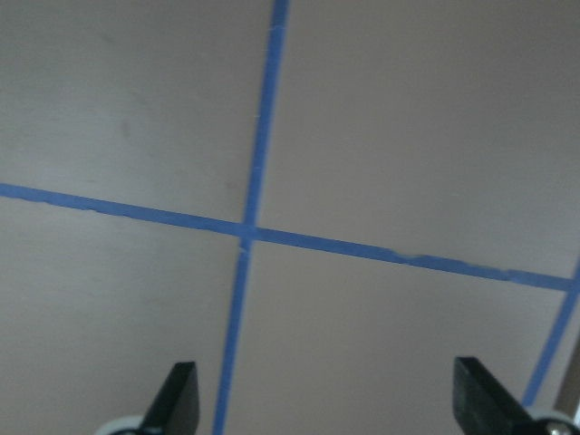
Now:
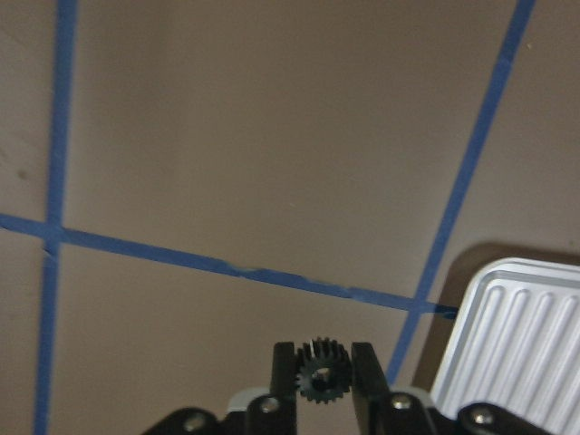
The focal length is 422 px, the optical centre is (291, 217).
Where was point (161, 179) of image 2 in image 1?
[338, 181]
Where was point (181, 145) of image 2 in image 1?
[355, 150]
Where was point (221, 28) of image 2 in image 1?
[391, 48]
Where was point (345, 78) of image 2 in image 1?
[502, 78]
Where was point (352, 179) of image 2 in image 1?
[509, 169]
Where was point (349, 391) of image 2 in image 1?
on the gripper
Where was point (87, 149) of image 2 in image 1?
[278, 160]
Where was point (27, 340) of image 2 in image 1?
[223, 324]
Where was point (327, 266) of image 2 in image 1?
[485, 251]
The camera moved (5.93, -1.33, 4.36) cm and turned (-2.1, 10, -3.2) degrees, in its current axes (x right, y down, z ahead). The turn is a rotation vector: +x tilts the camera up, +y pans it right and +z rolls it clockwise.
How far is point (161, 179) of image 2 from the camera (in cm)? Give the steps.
In image 1: (338, 181)
Lens distortion: small
With the camera's turn undone = (338, 181) rotated by (2.1, -10, 3.2) degrees = (267, 166)
Shift in x = 267 - 161 = 106 px
Pixels from centre = 267 - 291 = -24 px
Depth = (focal length * move right - pixels from centre * move ahead) / shift = (422 * 5.93 - (-24) * 4.36) / 106 = (2502.46 - (-104.64)) / 106 = 2607.1 / 106 = 24.6 cm
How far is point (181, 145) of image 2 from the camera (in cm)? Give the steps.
In image 1: (355, 150)
Lens distortion: small
With the camera's turn undone = (355, 150) rotated by (2.1, -10, 3.2) degrees = (285, 137)
Shift in x = 285 - 181 = 104 px
Pixels from centre = 285 - 291 = -6 px
Depth = (focal length * move right - pixels from centre * move ahead) / shift = (422 * 5.93 - (-6) * 4.36) / 104 = (2502.46 - (-26.16)) / 104 = 2528.62 / 104 = 24.3 cm
